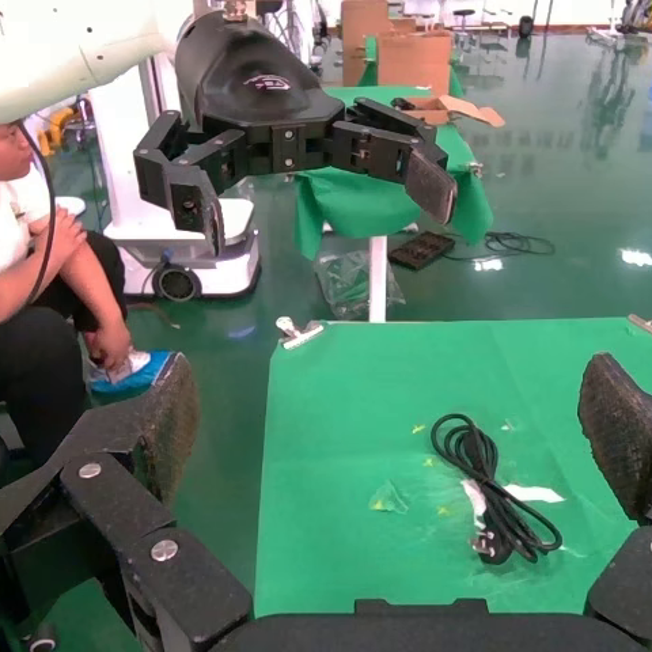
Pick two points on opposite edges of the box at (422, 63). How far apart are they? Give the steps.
True span ≈ 31.0 cm
Opposite edges: (379, 63), (448, 63)
Span in pixels = 448 - 379 = 69 px
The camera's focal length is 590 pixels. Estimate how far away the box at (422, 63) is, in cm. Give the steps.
Depth = focal length × true span / span in pixels = 590 × 31.0 / 69 = 265.1 cm
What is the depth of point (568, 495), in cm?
63.6
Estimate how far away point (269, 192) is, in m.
3.437
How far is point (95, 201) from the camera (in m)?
3.230
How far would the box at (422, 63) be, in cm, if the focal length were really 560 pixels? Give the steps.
Depth = focal length × true span / span in pixels = 560 × 31.0 / 69 = 251.6 cm
